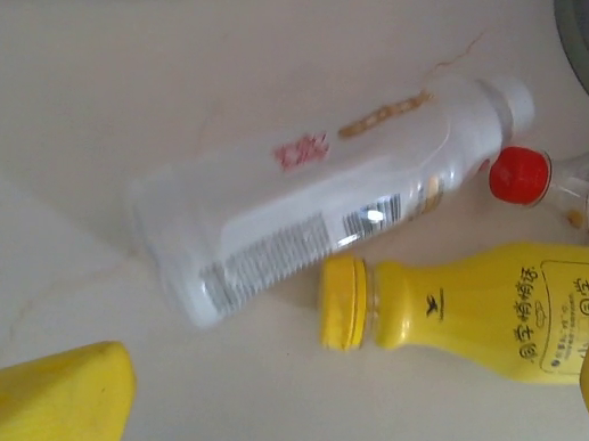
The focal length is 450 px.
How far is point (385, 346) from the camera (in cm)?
20.2
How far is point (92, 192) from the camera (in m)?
0.213
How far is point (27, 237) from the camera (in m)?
0.201
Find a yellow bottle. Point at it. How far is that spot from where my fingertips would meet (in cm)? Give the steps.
Where the fingertips would meet: pixel (356, 364), depth ≈ 9.4 cm
Yellow bottle: pixel (508, 307), depth ≈ 19.1 cm
Ahead = object depth - fingertip depth = 19.1 - 9.4 = 9.7 cm
Right of the fingertips ≈ 6.7 cm
Down from the fingertips ≈ 1.2 cm
Total distance = √(ahead² + right² + down²) = √(9.7² + 6.7² + 1.2²) = 11.8 cm
